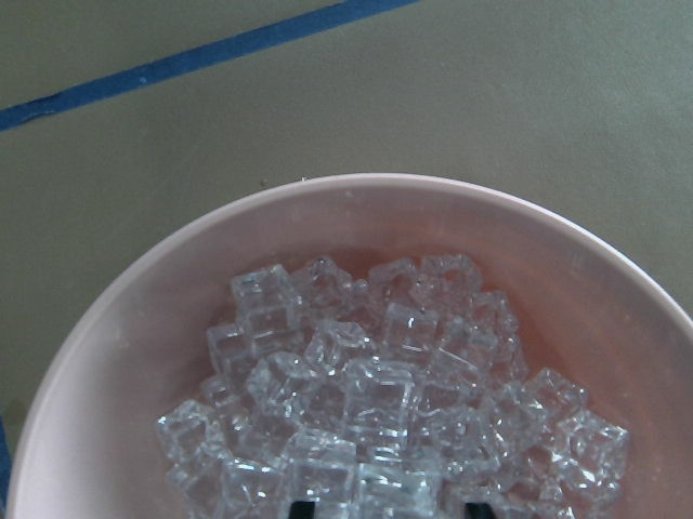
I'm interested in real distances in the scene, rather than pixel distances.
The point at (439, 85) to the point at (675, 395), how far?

About 6.0 inches, straight-line.

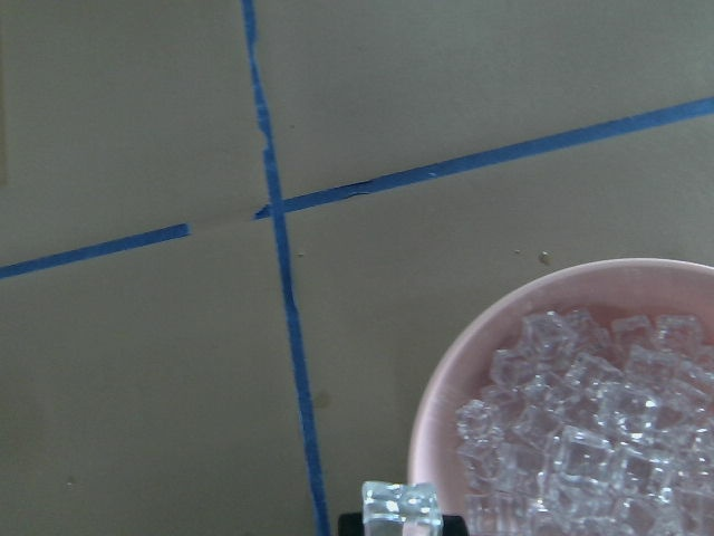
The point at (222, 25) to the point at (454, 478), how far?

About 14.3 inches, straight-line.

